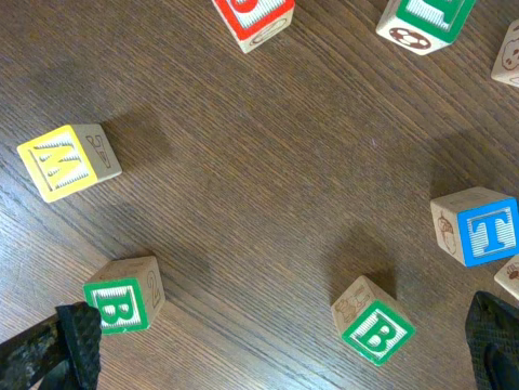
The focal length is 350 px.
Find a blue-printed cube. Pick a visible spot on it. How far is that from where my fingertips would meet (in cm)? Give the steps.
Where the fingertips would meet: pixel (269, 320), depth ≈ 9.5 cm
Blue-printed cube: pixel (478, 223), depth ≈ 17.5 cm
Forward = object depth − fingertip depth = 17.5 − 9.5 = 8.0 cm
Right of the fingertips ≈ 10.4 cm
Down from the fingertips ≈ -2.0 cm
Distance = √(forward² + right² + down²) = √(8.0² + 10.4² + (-2.0)²) = 13.3 cm
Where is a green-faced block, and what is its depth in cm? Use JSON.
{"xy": [372, 323], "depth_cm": 18.7}
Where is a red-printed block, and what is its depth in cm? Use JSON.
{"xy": [256, 17], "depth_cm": 15.6}
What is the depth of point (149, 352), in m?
0.224
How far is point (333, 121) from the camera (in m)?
0.196
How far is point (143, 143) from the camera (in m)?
0.198
